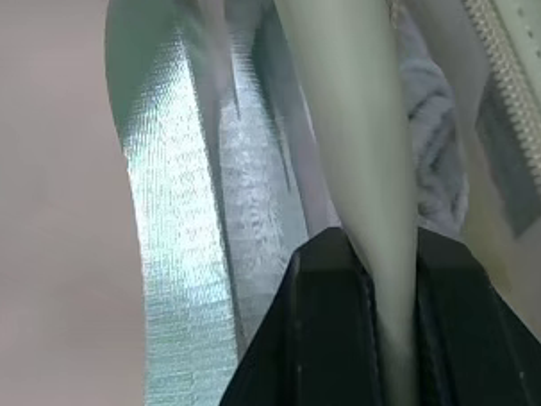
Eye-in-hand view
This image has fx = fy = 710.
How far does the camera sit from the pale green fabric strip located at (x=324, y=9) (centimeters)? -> It's 7.9 cm away.
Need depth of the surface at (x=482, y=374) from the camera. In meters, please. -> Close to 0.066 m.
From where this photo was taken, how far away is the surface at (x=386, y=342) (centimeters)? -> About 7.4 cm.
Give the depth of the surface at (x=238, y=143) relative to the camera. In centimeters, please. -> Roughly 11.6 cm from the viewpoint.
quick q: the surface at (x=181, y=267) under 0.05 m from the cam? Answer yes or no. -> no
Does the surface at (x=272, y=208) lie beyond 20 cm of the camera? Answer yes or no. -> no
